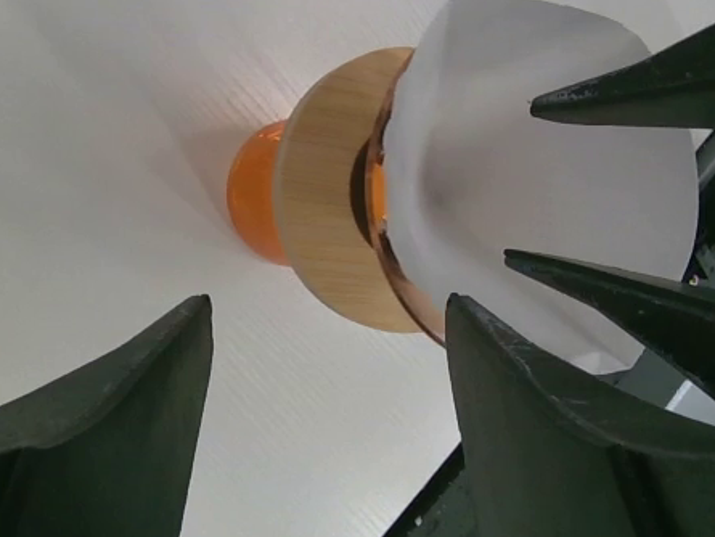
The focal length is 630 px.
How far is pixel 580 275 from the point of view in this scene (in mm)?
162

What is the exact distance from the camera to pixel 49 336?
1.095ft

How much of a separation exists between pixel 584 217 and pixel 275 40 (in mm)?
234

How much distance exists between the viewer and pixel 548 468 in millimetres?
83

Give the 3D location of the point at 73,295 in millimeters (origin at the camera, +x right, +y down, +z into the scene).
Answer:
(-155, 14, 337)

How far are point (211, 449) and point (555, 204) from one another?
0.841 feet

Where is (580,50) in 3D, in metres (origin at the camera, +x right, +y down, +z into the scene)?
(0.066, -0.065, 0.184)

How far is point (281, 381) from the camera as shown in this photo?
395mm

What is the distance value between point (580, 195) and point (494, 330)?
11.8 centimetres

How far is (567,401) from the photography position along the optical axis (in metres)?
0.087

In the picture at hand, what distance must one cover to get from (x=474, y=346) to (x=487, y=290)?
3.24 inches

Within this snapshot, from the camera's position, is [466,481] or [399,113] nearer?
[399,113]

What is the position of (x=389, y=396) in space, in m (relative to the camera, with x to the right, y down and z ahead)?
(0.021, 0.085, 0.430)

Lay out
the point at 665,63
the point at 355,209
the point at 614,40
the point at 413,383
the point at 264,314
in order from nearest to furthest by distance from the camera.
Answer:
1. the point at 665,63
2. the point at 614,40
3. the point at 355,209
4. the point at 264,314
5. the point at 413,383

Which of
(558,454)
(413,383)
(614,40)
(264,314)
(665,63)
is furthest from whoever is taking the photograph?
(413,383)

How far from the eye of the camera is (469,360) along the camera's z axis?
127 mm

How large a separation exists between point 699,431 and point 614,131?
156 millimetres

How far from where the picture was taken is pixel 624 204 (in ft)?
0.686

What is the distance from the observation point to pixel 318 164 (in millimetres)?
251

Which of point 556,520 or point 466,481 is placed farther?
point 466,481

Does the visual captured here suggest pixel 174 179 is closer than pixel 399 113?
No

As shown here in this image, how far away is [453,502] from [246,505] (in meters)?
0.152

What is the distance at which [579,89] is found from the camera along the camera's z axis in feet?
0.539
